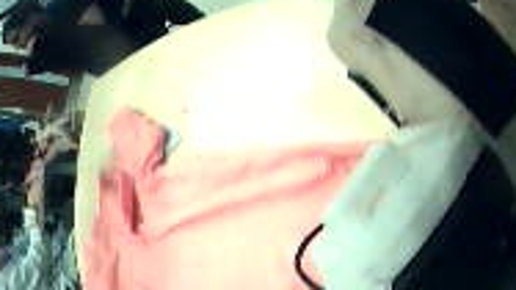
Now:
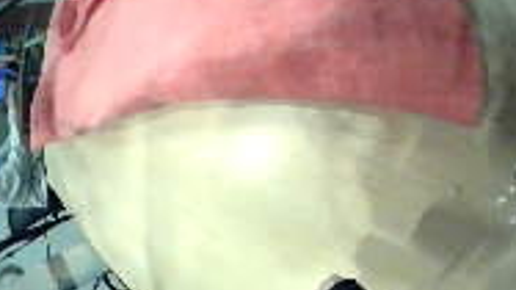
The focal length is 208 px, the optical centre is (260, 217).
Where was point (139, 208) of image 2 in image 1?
out of view
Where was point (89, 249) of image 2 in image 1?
out of view
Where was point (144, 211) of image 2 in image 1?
out of view
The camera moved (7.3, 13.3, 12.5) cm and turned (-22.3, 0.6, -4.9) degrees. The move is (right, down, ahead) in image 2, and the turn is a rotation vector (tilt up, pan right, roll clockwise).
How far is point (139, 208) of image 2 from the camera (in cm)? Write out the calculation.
In image 1: out of view, so can't triangulate
Depth ≈ 21.3 cm
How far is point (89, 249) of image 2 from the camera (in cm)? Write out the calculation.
In image 1: out of view, so can't triangulate
Depth ≈ 40.0 cm
